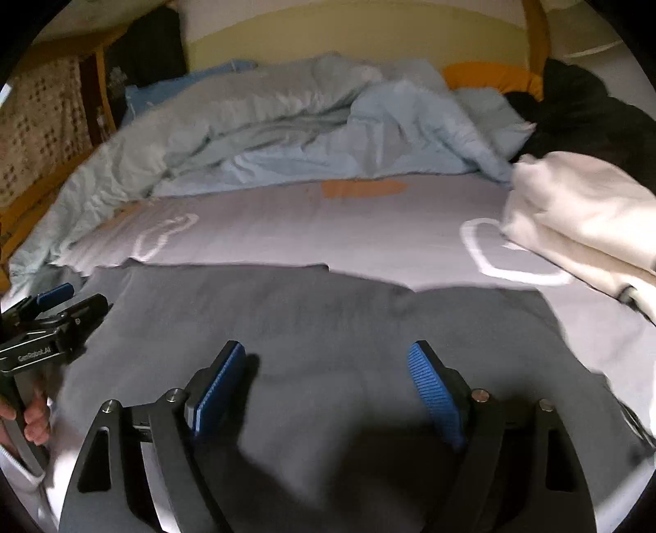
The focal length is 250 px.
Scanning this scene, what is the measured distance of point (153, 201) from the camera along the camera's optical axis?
48.6cm

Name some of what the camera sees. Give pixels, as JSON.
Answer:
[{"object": "black garment", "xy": [591, 111]}, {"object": "folded cream garment", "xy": [582, 222]}, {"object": "orange pillow", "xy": [492, 78]}]

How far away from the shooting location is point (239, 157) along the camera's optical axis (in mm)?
441

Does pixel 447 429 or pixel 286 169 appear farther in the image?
pixel 286 169

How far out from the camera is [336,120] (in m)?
0.52

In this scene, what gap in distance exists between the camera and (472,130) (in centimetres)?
32.3

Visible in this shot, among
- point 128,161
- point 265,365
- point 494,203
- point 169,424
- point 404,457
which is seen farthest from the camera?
point 128,161

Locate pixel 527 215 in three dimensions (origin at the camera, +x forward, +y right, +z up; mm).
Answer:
(188, 200, 61)

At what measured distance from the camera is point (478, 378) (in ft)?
0.34

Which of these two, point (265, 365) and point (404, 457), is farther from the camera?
point (265, 365)

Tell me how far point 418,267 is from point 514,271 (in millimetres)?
93

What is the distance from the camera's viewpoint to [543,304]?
132mm

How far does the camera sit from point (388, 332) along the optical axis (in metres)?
0.14

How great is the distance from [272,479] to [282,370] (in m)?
0.06

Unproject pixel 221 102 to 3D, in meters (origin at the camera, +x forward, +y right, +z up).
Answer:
(0.468, -0.260, 0.426)

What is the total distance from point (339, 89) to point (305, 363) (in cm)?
60.8

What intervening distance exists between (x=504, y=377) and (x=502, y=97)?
2.386 ft

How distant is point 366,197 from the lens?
0.32 m
